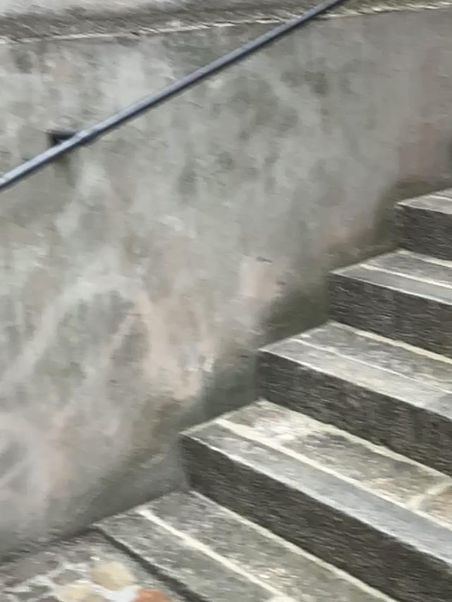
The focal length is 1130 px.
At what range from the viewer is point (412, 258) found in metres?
3.33

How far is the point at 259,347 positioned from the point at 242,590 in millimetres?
842

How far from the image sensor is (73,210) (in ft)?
9.58

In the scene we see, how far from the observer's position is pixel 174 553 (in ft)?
9.29

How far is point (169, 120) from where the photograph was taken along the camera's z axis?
3.06m

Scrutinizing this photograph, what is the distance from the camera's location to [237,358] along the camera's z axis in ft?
10.8

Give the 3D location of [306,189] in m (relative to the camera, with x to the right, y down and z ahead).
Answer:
(0.24, -0.34, 3.39)

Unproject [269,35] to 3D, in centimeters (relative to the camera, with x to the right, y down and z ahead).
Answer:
(13, -77, 323)

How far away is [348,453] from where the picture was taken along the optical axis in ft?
9.51

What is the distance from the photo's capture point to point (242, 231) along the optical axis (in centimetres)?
327

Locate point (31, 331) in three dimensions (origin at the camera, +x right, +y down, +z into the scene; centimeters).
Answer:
(-49, 8, 289)

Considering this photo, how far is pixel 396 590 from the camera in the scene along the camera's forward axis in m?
2.53

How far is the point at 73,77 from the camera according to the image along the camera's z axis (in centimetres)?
288
